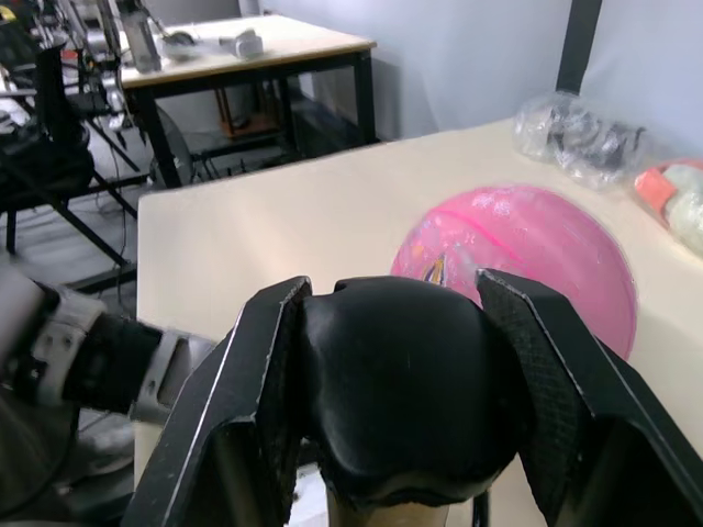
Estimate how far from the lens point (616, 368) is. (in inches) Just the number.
2.4
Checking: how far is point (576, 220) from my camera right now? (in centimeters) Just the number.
26.9
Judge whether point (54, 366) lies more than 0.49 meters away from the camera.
No.
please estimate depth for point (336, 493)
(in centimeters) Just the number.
6.4
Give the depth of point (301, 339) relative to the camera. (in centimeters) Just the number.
7.7
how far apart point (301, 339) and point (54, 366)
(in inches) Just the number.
9.4
